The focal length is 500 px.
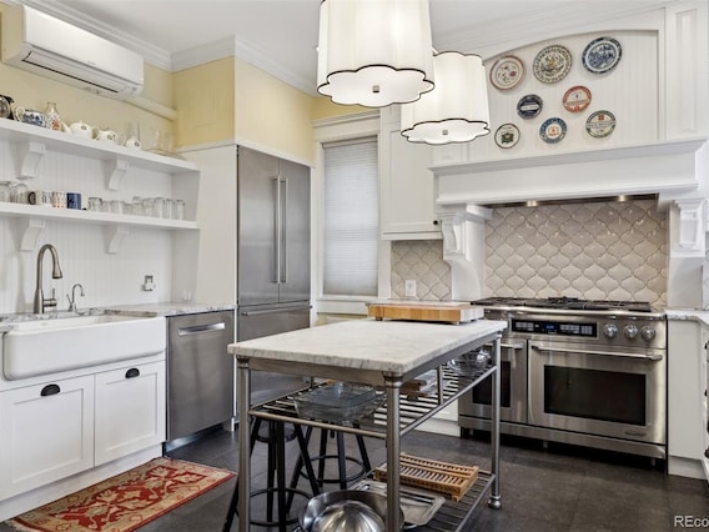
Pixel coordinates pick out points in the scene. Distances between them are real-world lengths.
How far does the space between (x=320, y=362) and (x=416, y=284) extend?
2743 millimetres

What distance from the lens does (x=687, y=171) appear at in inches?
119

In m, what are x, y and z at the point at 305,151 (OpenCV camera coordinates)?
(-0.46, -1.07, 4.72)

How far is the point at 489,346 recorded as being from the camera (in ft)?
9.63

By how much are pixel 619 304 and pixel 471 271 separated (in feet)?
3.47

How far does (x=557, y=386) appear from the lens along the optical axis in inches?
131

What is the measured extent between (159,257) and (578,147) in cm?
323

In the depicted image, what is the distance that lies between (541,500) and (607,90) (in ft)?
8.38

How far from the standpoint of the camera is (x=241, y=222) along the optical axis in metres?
3.87

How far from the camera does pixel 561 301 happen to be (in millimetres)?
3613

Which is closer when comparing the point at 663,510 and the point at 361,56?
the point at 361,56

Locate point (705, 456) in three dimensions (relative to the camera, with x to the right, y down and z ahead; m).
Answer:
(1.94, 1.05, 2.76)

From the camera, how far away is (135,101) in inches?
149

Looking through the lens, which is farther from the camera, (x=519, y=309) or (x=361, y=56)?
(x=519, y=309)

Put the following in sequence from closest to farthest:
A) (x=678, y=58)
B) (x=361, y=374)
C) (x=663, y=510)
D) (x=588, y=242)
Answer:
(x=361, y=374) → (x=663, y=510) → (x=678, y=58) → (x=588, y=242)

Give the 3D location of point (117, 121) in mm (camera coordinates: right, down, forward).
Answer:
(-1761, -1073, 3741)

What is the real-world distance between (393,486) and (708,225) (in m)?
2.79

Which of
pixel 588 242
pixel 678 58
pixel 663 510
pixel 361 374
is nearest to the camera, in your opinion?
pixel 361 374

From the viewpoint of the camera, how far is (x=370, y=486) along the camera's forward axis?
2332 millimetres

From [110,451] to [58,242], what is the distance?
4.60ft

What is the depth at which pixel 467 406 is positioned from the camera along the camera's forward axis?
3613 mm

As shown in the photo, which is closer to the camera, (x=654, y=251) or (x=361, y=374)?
(x=361, y=374)

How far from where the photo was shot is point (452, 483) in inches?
92.8
